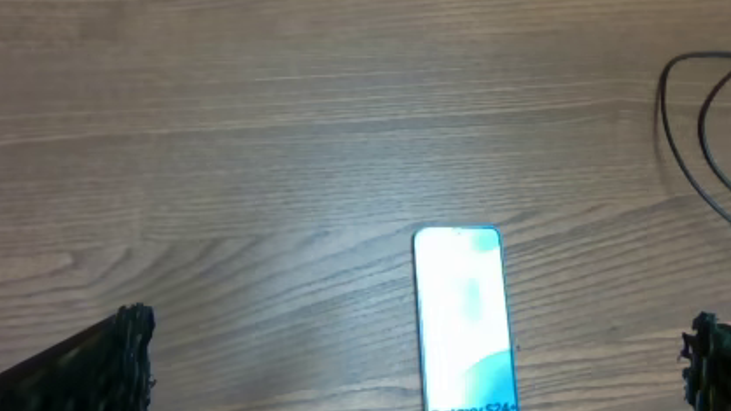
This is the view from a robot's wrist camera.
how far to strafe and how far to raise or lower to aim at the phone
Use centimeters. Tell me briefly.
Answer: About 3.4 centimeters to the right and 28.0 centimeters down.
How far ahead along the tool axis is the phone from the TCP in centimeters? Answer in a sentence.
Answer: That'd be 25.8 centimeters.
